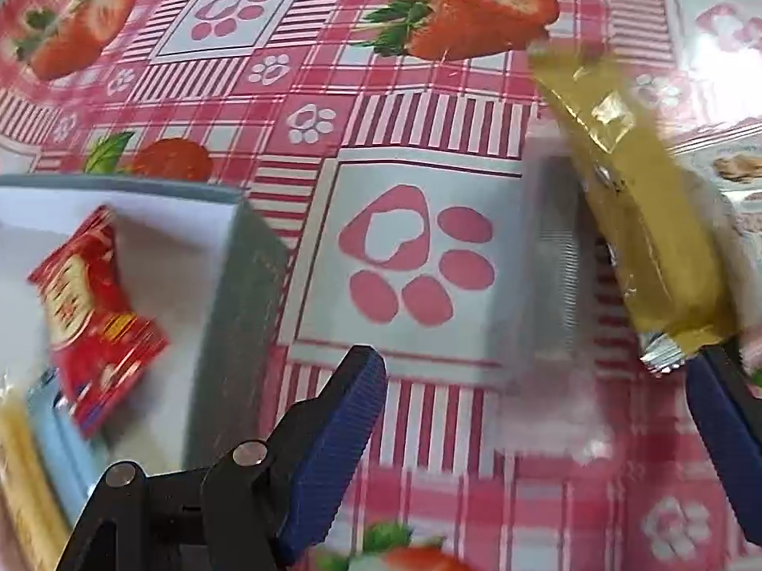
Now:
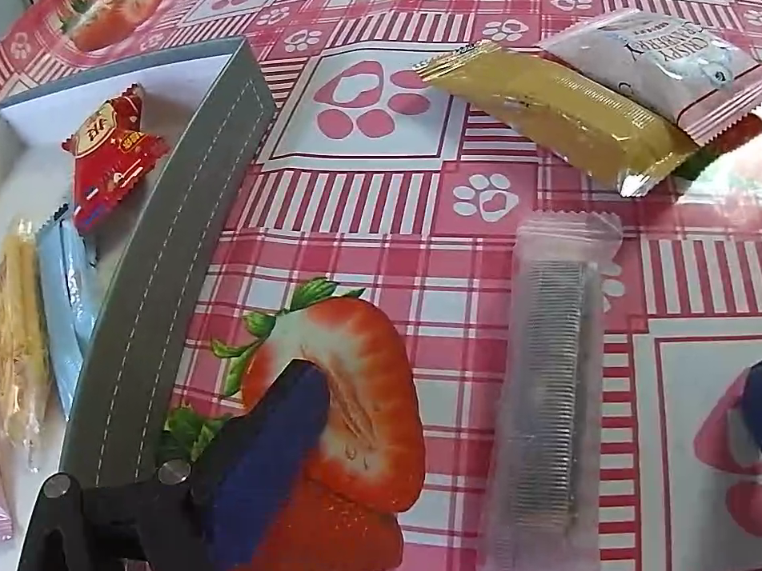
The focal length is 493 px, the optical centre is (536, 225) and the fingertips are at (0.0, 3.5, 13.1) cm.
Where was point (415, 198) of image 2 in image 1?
[492, 429]
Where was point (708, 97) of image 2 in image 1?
out of view
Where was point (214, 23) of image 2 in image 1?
[196, 65]
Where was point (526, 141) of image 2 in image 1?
[615, 347]
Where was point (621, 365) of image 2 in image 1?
out of view
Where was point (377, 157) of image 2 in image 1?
[436, 360]
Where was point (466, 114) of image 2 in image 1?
[541, 294]
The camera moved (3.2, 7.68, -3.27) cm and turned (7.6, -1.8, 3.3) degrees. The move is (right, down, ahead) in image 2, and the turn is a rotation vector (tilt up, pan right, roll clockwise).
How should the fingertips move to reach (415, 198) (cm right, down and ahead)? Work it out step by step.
Same point in image 1: (492, 429)
Lens distortion: small
Corrected for the turn = (492, 429) rotated by (-7.6, 1.8, -3.3) degrees = (520, 512)
Parallax in y = 512 - 198 = 314 px
Pixels from centre = 512 - 225 = 287 px
Depth = (focal length · move down - pixels from centre · move ahead) / parallax = (493 · 7.68 - 287 · (-3.27)) / 314 = (3786.24 - (-938.49)) / 314 = 4724.73 / 314 = 15.0 cm
Right of the camera = (x - centre x) · depth / focal length = (415 - 536) · 15.0 / 493 = -3.7 cm
Down from the camera = (y - centre y) · depth / focal length = (198 - 225) · 15.0 / 493 = -0.8 cm
From the fingertips = (right, down, depth) - fingertips = (-3.7, -0.8, 15.0) - (0.0, 3.5, 13.1) = (-3.7, -4.3, 1.9) cm
Would closing now pinch that exact spot? no
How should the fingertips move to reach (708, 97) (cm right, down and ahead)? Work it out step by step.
Same point in image 1: out of view, so can't triangulate
Depth by eye ≈ 15.2 cm
Right of the camera ≈ 5.7 cm
Down from the camera ≈ -4.2 cm
From the fingertips = (right, down, depth) - fingertips = (5.7, -4.2, 15.2) - (0.0, 3.5, 13.1) = (5.7, -7.7, 2.1) cm
Would closing now pinch that exact spot? no
